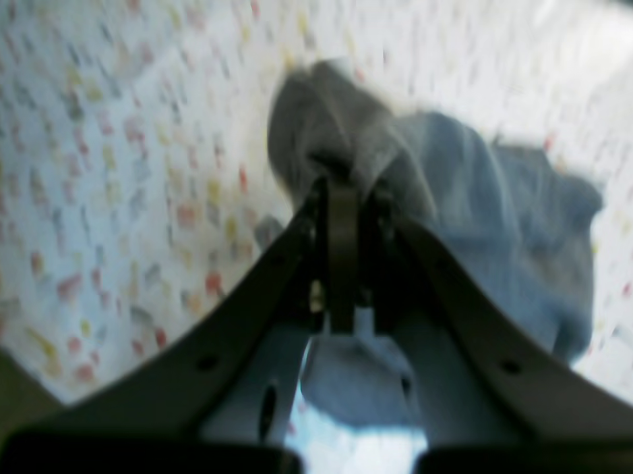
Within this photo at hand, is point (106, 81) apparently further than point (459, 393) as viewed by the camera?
Yes

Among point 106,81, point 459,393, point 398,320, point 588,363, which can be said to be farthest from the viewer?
point 106,81

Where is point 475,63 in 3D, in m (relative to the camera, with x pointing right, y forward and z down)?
(0.151, 0.329, -0.166)

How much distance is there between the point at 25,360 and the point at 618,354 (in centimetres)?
46.9

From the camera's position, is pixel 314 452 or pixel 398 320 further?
pixel 314 452

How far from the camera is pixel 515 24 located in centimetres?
33.4

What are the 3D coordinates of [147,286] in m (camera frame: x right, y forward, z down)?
(-0.134, 0.306, 0.039)

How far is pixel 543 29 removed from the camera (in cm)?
33.2

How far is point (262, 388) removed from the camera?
67 mm

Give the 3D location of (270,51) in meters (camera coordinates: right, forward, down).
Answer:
(-0.041, 0.341, -0.172)

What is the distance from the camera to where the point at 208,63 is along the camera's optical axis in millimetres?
341

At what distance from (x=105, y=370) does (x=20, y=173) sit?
182 mm

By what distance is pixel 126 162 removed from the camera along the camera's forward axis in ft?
1.073

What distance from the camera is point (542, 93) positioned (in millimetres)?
320

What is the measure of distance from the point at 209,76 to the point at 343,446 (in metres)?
0.331

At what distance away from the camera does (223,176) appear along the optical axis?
320 millimetres

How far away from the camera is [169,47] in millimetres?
346

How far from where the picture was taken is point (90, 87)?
13.48 inches

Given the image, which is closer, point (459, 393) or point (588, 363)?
point (459, 393)

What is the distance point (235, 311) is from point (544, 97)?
0.369 m

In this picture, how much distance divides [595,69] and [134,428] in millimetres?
444

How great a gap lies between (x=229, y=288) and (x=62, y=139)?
197mm

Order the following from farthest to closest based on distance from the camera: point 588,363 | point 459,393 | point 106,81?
1. point 106,81
2. point 588,363
3. point 459,393
